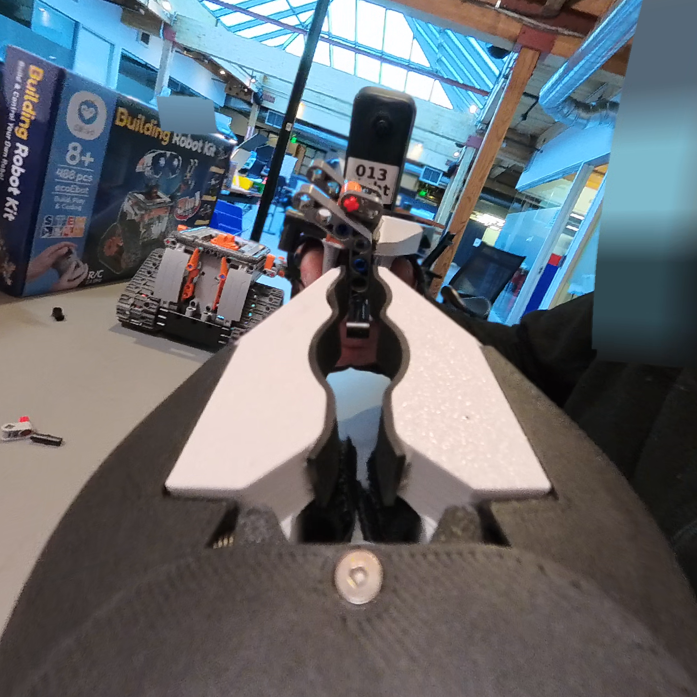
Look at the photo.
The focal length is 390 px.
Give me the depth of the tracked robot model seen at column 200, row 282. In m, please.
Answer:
Roughly 0.411 m.
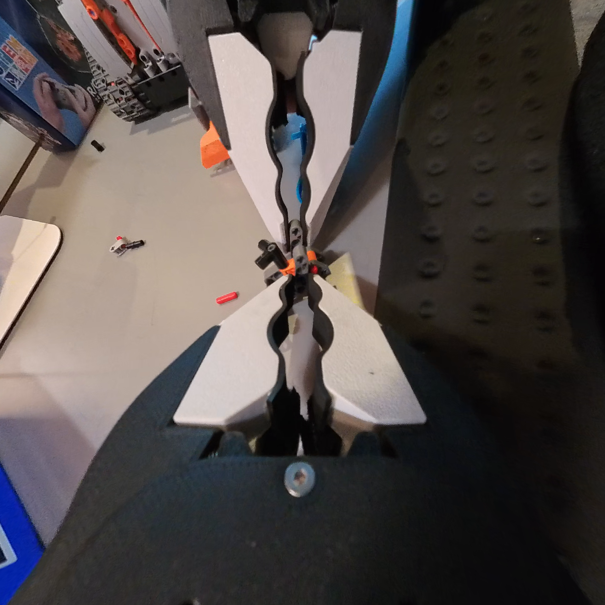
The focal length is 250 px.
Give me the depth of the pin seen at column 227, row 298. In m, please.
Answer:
Roughly 0.185 m.
